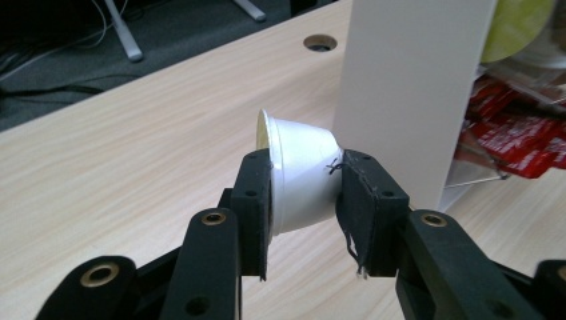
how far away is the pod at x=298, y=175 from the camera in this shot about 9.7 centimeters
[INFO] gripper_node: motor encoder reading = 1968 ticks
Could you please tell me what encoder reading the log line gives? 1968 ticks
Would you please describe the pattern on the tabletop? The tabletop has a light wood-grain pattern with fine streaks.
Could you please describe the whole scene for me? A black two-fingered gripper is holding a small white cup-shaped object above a light-coloured desk. To the right is a white panel with red packets and a yellow-green round item beside it. A dark floor with some cables is visible beyond the desk.
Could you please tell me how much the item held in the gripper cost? Sorry, the photo can't tell that.
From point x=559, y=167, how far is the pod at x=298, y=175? about 17.9 centimeters
